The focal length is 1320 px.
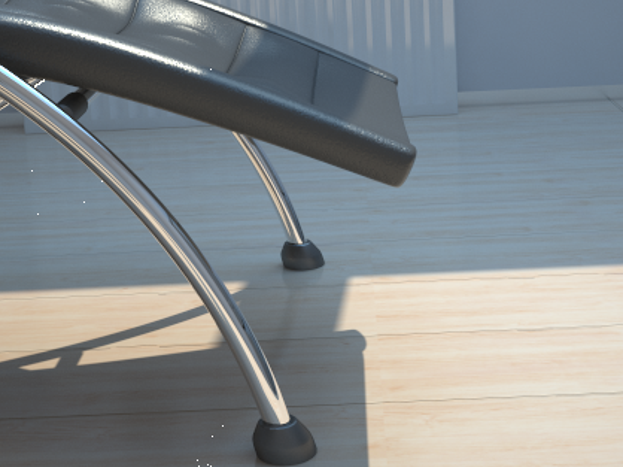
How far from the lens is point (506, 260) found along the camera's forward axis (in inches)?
91.4

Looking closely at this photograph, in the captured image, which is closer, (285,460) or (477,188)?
(285,460)

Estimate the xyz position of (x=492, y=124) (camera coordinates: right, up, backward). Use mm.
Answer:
(478, 287, -3465)

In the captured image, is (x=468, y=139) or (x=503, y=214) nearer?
(x=503, y=214)

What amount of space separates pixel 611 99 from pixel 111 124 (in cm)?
141

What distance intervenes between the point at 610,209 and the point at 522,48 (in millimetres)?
1184

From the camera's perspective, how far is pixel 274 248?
2468mm

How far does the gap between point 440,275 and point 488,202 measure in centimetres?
49

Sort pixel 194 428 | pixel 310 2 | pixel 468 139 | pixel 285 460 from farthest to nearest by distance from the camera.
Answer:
pixel 310 2 > pixel 468 139 > pixel 194 428 > pixel 285 460

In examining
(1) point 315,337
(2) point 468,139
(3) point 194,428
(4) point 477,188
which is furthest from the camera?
(2) point 468,139

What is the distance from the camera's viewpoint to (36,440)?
5.59 ft

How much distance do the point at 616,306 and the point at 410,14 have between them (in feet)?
5.42

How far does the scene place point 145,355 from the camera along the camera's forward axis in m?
1.97

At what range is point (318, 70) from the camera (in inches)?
79.9

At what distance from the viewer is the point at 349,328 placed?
2033 mm

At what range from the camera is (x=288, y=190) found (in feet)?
9.49

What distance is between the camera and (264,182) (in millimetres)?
2309

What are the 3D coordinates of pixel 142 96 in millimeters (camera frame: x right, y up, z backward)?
(-200, 162, -1560)

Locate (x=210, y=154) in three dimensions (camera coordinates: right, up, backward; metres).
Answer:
(-0.25, 0.20, -3.29)

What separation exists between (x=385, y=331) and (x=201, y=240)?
634 mm

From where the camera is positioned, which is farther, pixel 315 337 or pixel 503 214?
pixel 503 214

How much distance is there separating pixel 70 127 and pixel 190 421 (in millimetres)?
441

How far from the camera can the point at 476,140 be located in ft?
10.8
